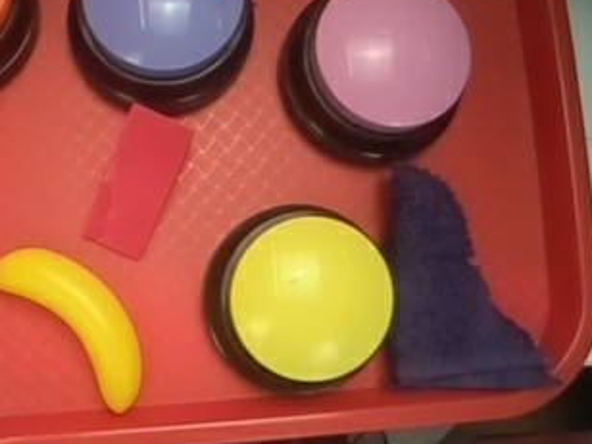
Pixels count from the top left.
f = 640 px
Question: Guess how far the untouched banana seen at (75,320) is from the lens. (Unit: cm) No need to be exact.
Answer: 26

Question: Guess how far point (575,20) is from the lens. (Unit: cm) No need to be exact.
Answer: 38

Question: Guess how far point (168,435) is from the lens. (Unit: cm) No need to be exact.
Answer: 27

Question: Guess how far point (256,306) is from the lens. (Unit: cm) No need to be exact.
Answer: 27

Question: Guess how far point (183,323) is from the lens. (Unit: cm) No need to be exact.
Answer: 29

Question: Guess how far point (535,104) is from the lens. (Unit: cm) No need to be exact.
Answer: 35

